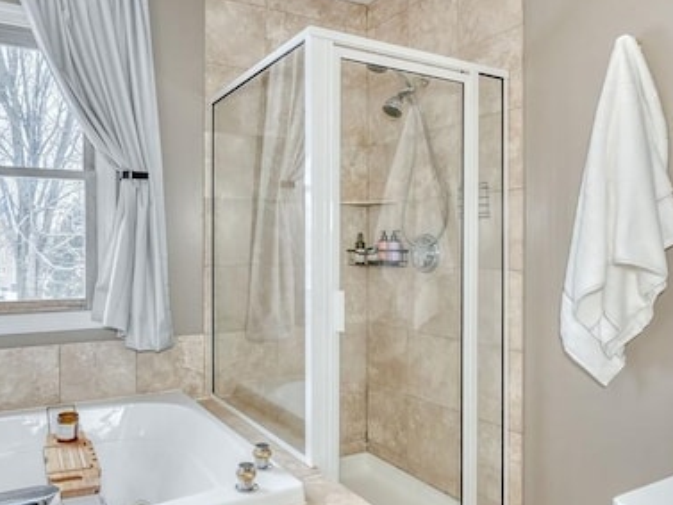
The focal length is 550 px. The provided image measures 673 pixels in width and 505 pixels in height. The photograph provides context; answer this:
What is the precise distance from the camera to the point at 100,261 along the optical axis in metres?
2.27

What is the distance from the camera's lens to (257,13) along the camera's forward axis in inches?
105

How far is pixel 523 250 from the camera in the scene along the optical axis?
2233 millimetres

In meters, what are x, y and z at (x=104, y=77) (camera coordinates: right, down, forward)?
(-0.98, -0.74, 2.19)

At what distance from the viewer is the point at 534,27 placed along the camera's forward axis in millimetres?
2200

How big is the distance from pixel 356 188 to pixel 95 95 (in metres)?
1.17

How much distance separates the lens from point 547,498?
2152 mm

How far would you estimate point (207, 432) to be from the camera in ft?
6.71

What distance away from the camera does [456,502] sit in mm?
2201

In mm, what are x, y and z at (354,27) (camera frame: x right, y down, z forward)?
(83, -1233, 3020)

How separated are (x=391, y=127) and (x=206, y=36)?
1.10 meters

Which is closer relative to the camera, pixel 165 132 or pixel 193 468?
pixel 193 468

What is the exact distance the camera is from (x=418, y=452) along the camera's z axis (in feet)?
7.46

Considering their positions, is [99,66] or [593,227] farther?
[99,66]

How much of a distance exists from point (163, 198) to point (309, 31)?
101cm

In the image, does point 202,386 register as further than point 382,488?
Yes

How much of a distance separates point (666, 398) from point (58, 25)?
2.56 metres

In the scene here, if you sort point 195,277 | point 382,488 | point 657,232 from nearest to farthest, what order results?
point 657,232 < point 382,488 < point 195,277

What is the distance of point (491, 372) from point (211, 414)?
3.79 feet

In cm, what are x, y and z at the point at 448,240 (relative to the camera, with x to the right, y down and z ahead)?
(42, -5, 220)

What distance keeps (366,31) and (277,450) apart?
88.8 inches

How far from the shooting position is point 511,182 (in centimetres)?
228

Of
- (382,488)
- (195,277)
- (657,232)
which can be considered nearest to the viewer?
(657,232)
